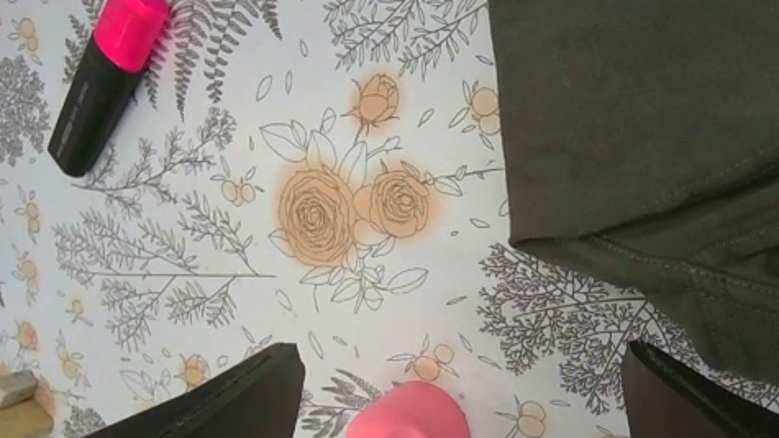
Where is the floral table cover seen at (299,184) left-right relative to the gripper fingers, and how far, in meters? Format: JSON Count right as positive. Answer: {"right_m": -0.069}
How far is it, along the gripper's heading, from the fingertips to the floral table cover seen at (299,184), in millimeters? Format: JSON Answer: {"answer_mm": 120}
